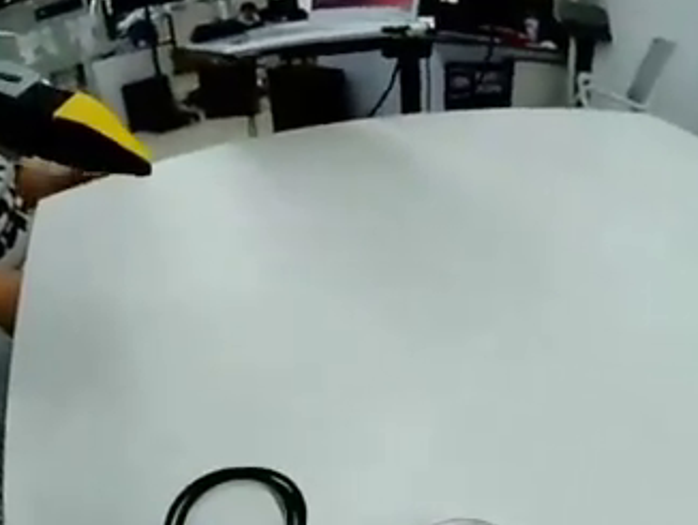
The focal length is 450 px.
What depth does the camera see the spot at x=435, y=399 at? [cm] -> 17.7 cm
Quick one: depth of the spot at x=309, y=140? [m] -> 0.450 m
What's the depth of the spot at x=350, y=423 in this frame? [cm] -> 16.6 cm
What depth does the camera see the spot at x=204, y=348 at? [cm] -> 19.8 cm
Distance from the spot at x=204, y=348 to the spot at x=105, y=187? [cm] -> 25.9 cm
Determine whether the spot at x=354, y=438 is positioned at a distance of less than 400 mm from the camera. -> yes
